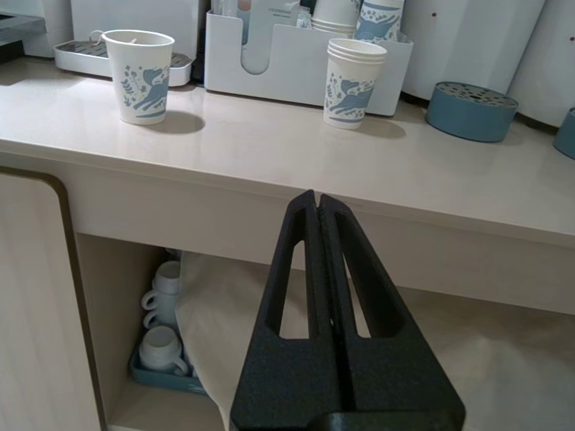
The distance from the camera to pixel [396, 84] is 0.624 m.
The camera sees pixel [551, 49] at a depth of 0.667 m.
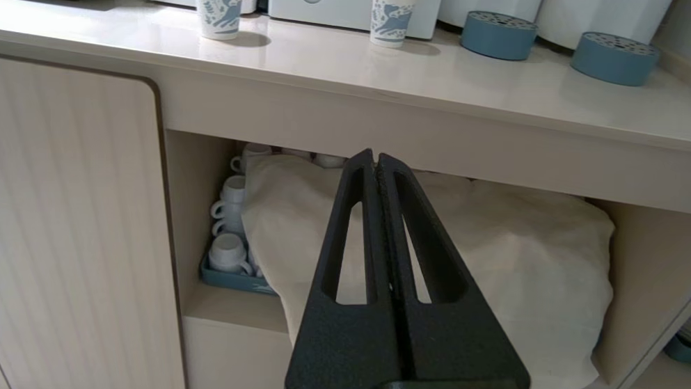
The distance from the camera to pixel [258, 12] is 0.781 m.
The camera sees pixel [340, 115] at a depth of 0.585 m.
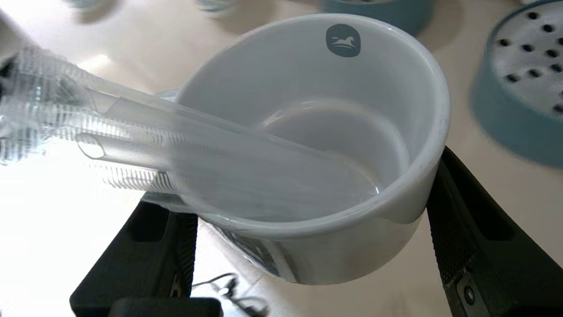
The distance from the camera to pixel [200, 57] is 0.413 m.
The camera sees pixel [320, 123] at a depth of 0.130 m.
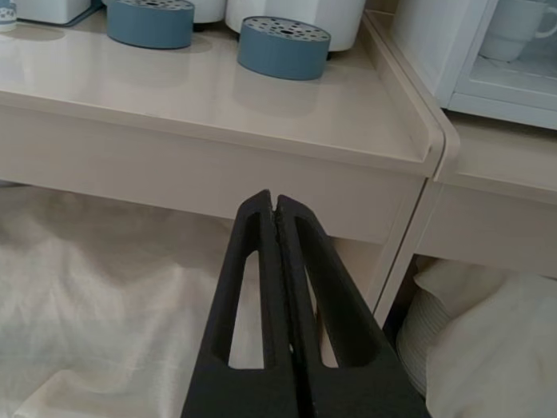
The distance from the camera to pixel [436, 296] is 0.821 m.
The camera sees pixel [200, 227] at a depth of 0.826 m.
